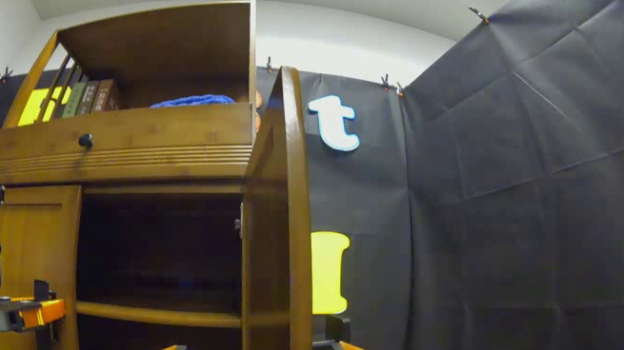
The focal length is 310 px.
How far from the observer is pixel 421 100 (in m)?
1.224

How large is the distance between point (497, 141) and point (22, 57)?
275.9 cm

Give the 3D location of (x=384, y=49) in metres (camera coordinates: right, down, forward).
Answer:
(0.563, -1.046, 2.044)

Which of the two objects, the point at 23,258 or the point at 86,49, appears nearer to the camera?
the point at 23,258

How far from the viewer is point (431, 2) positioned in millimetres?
2047

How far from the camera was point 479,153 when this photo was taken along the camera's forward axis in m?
0.888

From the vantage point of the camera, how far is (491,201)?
0.813 m

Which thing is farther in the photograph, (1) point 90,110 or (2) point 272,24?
(2) point 272,24

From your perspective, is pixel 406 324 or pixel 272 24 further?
pixel 272 24

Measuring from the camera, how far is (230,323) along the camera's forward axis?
0.367m

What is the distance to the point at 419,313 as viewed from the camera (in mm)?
969

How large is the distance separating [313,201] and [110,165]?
756 mm

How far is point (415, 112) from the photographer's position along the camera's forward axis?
4.129 feet

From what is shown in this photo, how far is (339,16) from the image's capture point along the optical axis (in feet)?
6.965

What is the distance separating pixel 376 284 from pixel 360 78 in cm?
105.8

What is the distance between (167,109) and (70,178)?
0.216 metres

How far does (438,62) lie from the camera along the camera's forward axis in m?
1.131

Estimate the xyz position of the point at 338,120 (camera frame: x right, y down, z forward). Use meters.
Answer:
(0.113, -0.252, 1.221)

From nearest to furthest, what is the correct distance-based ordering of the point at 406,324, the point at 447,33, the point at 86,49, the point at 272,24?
the point at 86,49
the point at 406,324
the point at 272,24
the point at 447,33

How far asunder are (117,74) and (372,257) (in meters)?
1.161

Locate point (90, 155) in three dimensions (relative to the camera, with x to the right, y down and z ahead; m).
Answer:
(-0.366, -0.049, 0.413)

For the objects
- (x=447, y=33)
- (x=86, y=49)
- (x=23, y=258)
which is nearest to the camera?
(x=23, y=258)

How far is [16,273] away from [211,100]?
52.5 centimetres
